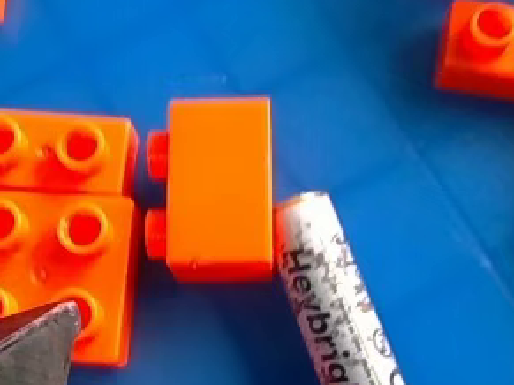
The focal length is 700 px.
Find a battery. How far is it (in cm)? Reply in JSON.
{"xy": [352, 357], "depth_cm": 11.3}
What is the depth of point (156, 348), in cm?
12.7
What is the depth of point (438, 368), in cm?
12.7
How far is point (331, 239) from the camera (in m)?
0.12
